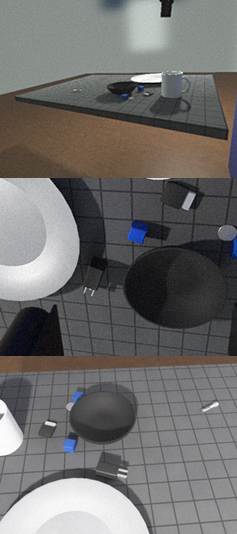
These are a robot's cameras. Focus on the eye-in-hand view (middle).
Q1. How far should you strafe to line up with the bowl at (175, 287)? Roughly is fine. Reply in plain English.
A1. To line the gripper up with the bowl at (175, 287), it needs to move 5 centimetres right.

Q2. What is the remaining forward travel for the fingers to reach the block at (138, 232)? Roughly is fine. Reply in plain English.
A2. To be level with the block at (138, 232), the gripper must still advance 29 centimetres.

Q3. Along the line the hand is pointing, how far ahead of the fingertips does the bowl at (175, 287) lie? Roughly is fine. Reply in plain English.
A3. Moving straight along its axis, the tool tip reaches the level of the bowl at (175, 287) after 31 centimetres.

